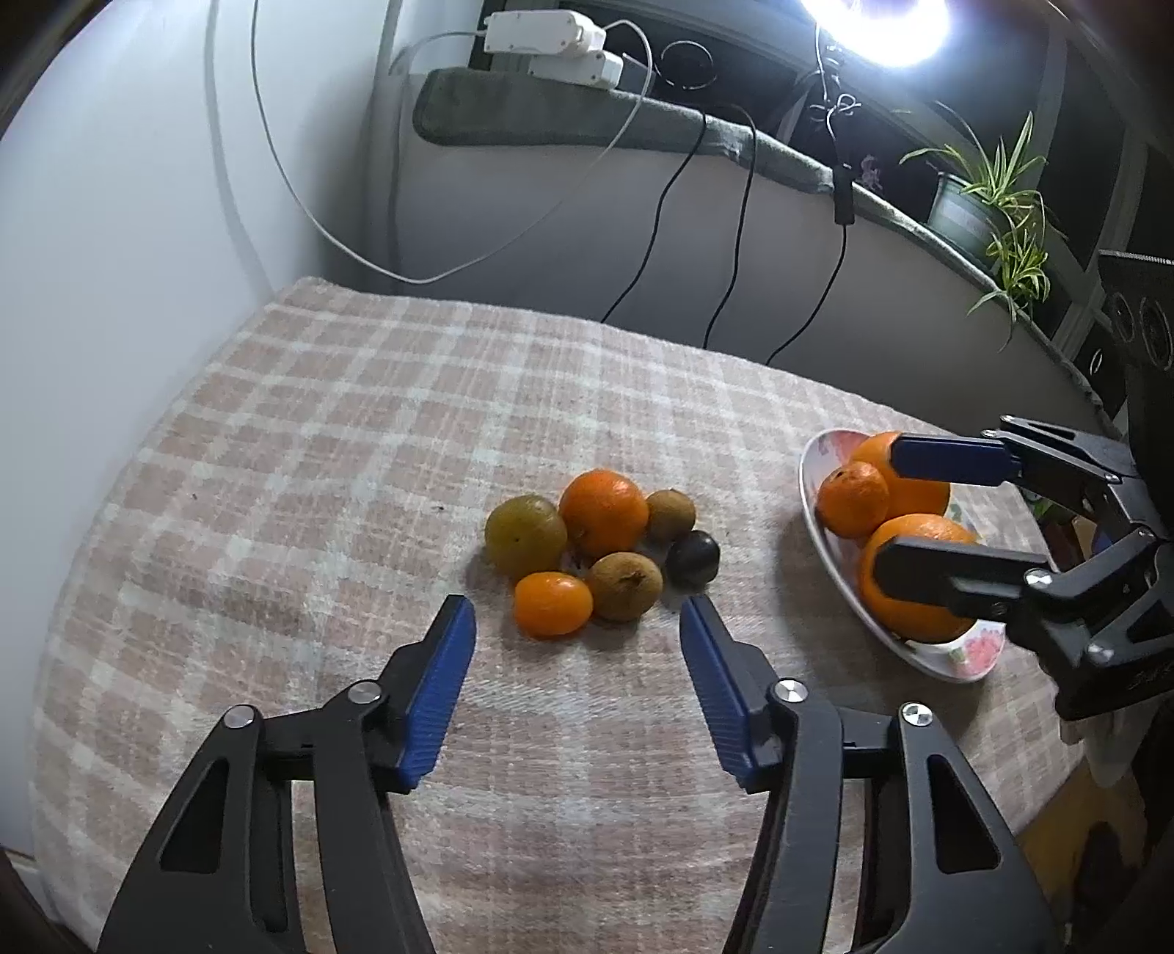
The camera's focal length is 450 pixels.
Question: Any idea how wide the small orange fruit near (x=552, y=604) is? No need to be exact.
Answer: Roughly 3 centimetres.

Question: Along the viewing direction, how far away is the green fruit near (x=523, y=531)? No need to be exact.
Answer: Roughly 17 centimetres.

Question: Tell me which of the plate and the cloth near (x=287, y=531) sits nearer to the lens.
Answer: The cloth.

